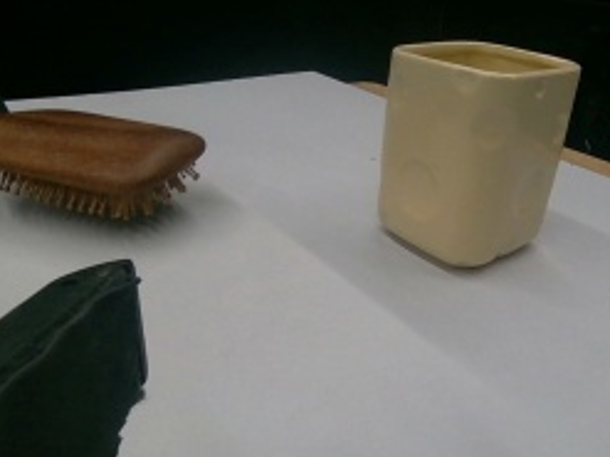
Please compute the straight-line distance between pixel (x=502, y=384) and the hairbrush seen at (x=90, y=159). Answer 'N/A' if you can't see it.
25cm
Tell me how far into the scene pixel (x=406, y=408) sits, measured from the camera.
21cm
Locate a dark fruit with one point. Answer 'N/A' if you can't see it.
N/A
